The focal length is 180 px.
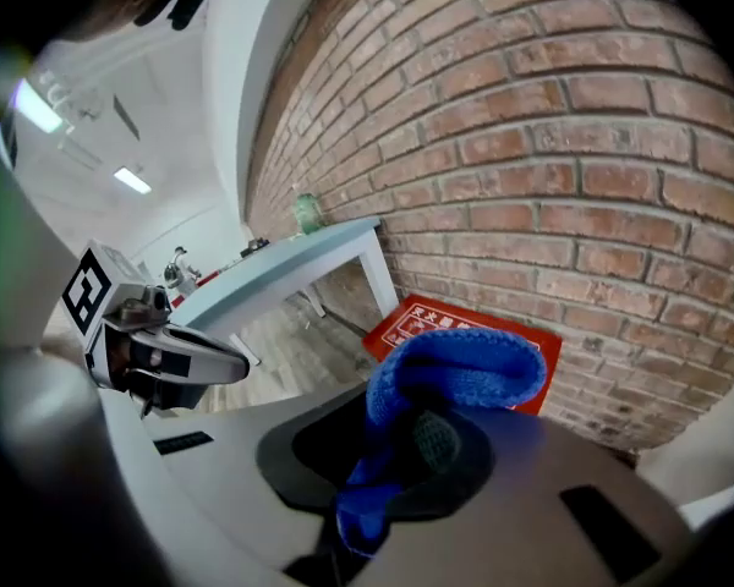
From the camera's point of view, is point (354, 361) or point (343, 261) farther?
point (354, 361)

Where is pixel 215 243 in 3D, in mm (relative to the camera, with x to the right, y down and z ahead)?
(-3366, -1079, 3430)

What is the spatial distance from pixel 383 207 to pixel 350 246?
0.139 meters

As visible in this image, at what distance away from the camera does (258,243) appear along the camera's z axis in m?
2.182

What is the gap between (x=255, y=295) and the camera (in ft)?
1.160

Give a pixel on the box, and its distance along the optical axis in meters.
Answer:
[543, 346], 0.227 meters

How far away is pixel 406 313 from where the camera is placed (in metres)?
0.441

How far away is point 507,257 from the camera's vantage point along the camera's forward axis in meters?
0.290

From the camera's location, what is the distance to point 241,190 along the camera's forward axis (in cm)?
166.3

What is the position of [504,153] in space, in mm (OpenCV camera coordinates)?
(208, -216, 198)

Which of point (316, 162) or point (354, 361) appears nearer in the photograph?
point (316, 162)

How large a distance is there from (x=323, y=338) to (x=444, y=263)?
1.203m

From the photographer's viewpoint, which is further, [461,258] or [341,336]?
[341,336]

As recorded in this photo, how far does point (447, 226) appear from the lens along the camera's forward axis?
35.7cm

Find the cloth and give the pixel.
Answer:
(455, 371)

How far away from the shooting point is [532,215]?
217 millimetres

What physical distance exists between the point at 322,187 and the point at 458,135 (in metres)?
0.536

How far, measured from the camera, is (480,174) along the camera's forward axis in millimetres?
247

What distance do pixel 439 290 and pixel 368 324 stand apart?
640mm
